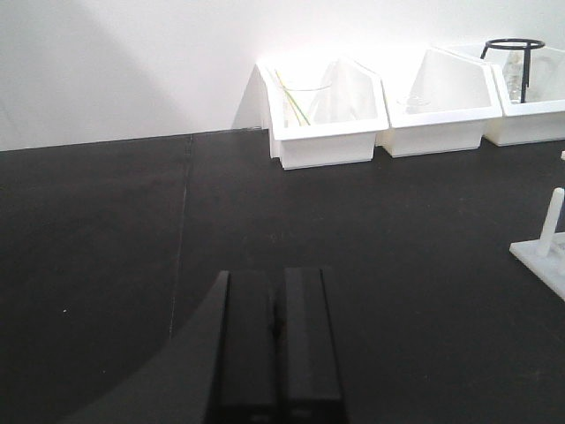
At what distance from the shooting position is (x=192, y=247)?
0.46m

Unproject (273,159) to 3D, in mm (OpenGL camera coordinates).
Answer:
(2, 49, -664)

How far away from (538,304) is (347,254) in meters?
0.17

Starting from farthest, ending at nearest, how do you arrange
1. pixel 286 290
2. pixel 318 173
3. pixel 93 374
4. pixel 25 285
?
pixel 318 173 > pixel 25 285 > pixel 93 374 > pixel 286 290

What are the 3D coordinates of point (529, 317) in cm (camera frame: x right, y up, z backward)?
(20.4, -10.0, -34.6)

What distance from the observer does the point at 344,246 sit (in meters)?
0.45

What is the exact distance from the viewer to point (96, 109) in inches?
30.06

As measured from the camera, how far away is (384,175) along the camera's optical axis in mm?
587

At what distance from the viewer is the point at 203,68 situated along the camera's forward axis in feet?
2.47

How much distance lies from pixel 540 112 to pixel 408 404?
2.155ft

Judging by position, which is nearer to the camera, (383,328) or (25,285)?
(383,328)

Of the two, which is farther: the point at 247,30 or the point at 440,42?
the point at 440,42

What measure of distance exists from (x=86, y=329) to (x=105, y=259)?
10.2cm

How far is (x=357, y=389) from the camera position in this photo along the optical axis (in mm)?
72

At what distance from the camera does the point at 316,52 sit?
764mm

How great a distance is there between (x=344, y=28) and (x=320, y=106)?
136 millimetres

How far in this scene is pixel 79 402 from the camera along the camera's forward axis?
0.989 feet

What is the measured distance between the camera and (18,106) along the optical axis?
74.2 cm

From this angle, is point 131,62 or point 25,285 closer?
point 25,285

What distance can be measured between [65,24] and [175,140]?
0.25 meters

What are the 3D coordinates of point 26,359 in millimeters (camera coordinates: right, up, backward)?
(-190, -131, -339)

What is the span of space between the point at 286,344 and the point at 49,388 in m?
0.30

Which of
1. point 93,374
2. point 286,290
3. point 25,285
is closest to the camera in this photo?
point 286,290
